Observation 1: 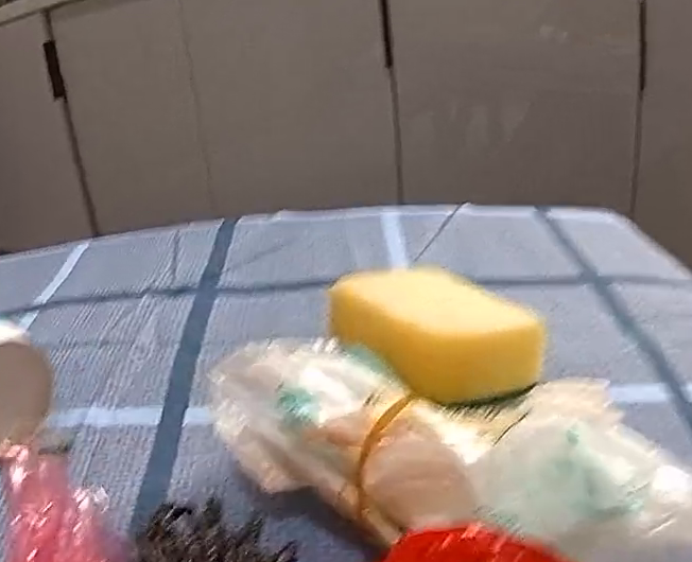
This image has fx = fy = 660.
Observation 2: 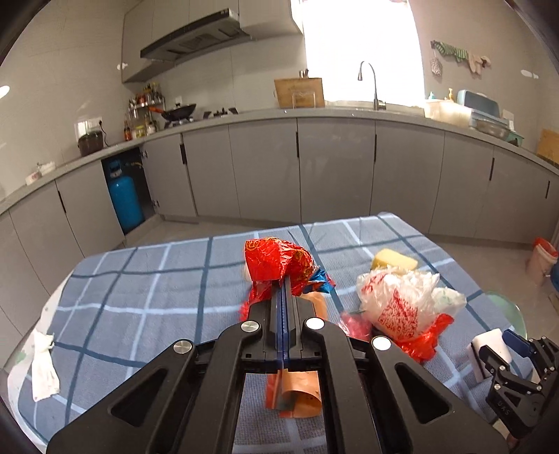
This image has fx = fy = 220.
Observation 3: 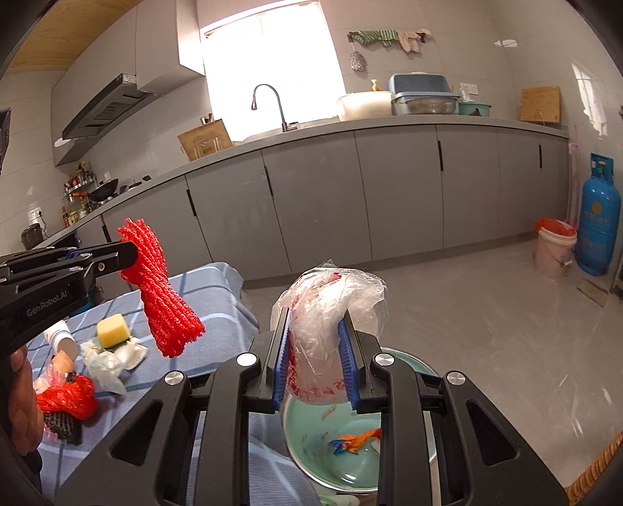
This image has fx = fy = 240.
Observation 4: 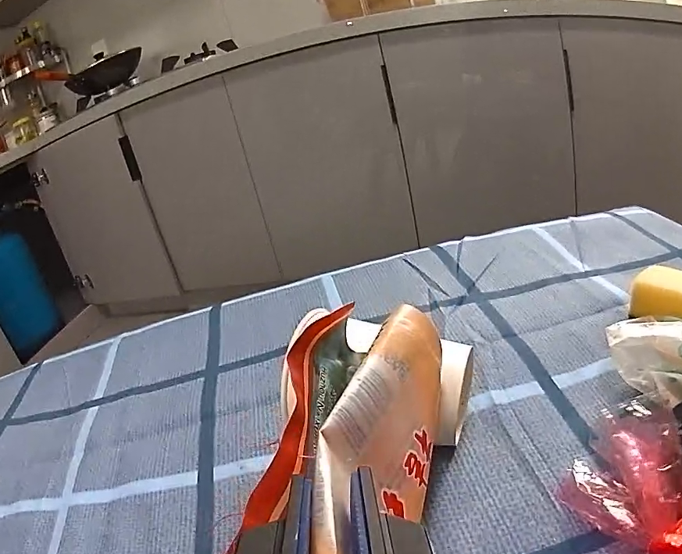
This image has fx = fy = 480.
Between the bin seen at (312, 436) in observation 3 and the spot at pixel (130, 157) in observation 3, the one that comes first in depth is the bin seen at (312, 436) in observation 3.
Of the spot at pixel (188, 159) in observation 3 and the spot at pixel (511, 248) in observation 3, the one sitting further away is the spot at pixel (188, 159) in observation 3.
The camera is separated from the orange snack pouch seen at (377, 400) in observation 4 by 0.15 meters.
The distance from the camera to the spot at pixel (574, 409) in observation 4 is 0.24 meters.
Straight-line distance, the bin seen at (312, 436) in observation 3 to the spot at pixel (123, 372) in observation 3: 0.31 meters.
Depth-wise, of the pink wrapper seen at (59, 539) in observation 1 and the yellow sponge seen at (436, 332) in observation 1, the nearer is the pink wrapper.
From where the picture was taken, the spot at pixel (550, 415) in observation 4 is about 0.24 meters away.
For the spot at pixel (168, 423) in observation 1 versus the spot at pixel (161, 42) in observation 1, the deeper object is the spot at pixel (161, 42) in observation 1.
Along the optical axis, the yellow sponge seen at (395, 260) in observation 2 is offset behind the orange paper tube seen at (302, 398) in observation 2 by 0.13 meters.
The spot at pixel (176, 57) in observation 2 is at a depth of 1.41 meters.
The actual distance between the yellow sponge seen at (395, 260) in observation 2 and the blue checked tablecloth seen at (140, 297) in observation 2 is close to 0.44 meters.
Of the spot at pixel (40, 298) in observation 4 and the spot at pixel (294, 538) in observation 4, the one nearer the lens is the spot at pixel (294, 538) in observation 4.
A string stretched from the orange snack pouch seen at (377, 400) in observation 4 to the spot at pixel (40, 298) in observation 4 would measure 1.82 meters.
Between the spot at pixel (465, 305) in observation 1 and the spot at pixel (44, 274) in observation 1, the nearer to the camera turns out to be the spot at pixel (465, 305) in observation 1.
